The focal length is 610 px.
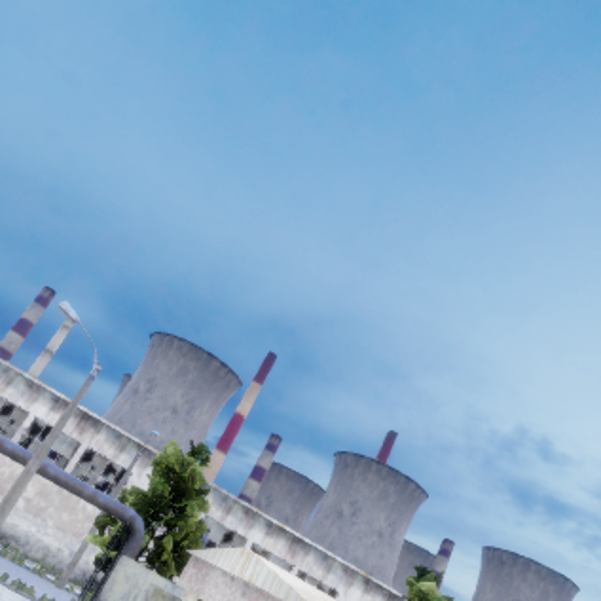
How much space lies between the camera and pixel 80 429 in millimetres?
41459

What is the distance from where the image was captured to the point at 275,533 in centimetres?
4470

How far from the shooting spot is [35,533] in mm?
38622

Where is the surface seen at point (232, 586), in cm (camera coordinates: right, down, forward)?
(-198, 812, 1687)

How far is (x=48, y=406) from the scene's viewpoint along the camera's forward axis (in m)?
41.1

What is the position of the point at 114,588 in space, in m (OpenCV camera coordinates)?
(-5.91, 9.11, 18.58)

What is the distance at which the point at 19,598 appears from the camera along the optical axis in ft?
85.6

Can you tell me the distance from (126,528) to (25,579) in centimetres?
1113

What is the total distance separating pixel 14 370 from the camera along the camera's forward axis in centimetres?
4084

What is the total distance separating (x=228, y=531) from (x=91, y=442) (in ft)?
69.7

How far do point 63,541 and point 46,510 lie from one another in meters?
2.31

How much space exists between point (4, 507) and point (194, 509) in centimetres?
912

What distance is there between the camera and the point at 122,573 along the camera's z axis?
18.8m

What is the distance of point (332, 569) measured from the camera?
150ft

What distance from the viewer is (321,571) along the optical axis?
148ft

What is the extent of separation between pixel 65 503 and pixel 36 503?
181 cm

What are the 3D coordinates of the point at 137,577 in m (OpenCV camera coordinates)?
(-5.23, 8.82, 18.77)
